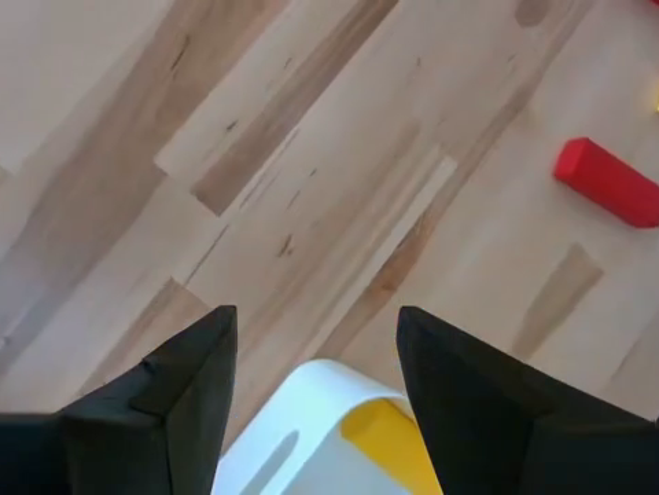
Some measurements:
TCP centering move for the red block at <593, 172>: 7 inches to the right / 0 inches up
